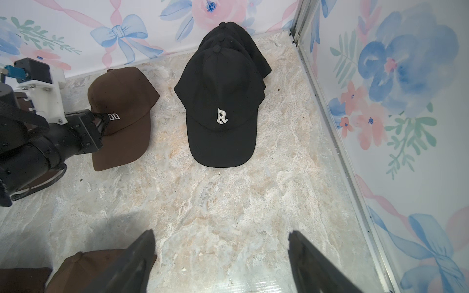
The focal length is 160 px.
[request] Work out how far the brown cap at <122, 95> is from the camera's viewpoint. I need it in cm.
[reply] It's 39 centimetres away.
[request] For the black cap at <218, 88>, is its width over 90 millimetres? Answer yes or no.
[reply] Yes
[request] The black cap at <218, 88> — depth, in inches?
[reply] Estimated at 13 inches.
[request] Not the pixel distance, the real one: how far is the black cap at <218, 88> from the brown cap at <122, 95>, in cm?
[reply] About 24 centimetres apart.
